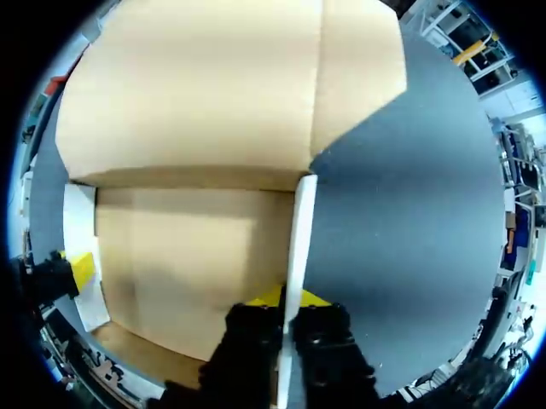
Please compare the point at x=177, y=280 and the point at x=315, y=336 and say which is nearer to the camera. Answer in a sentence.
Depth-wise, of the point at x=177, y=280 and the point at x=315, y=336, the nearer is the point at x=315, y=336.
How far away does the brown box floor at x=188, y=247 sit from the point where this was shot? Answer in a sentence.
Measured from the camera, the brown box floor at x=188, y=247 is 11.6 centimetres away.
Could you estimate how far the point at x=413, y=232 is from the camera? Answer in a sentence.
The z-distance from the camera to the point at x=413, y=232 is 11.9 centimetres.
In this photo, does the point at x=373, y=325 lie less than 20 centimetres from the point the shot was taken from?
Yes
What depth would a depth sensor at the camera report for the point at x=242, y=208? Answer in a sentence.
In camera coordinates, the point at x=242, y=208 has a depth of 12.6 centimetres.
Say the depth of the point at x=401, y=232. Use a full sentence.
The distance from the camera to the point at x=401, y=232 comes out to 11.8 centimetres.
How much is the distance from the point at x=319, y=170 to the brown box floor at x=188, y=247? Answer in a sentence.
The segment joining the point at x=319, y=170 and the brown box floor at x=188, y=247 has a length of 10.6 centimetres.
